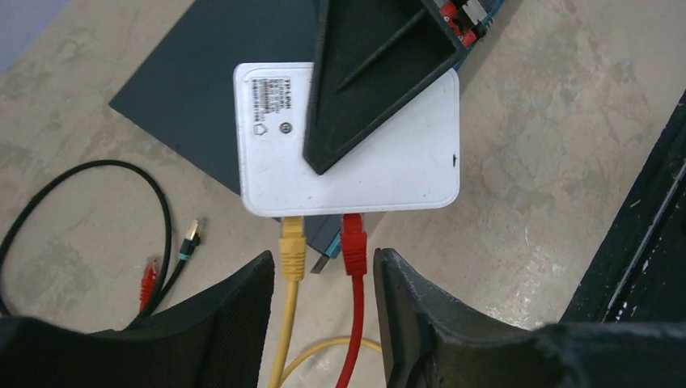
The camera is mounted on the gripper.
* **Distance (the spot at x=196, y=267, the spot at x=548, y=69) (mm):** 433
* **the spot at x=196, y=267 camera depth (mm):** 360
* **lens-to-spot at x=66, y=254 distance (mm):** 377
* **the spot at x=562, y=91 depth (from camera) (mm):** 369
